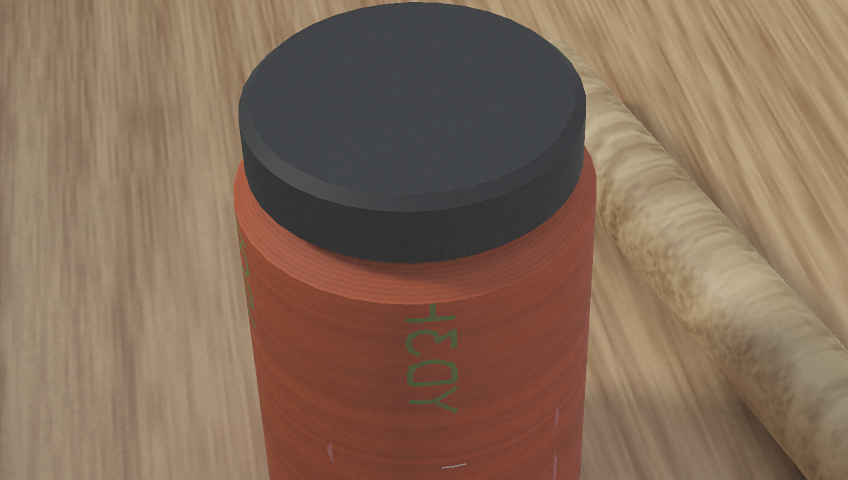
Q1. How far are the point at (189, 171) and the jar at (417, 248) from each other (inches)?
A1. 7.5 in

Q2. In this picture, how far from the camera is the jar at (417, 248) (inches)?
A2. 10.5 in

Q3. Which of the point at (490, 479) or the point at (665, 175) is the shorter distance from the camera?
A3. the point at (490, 479)

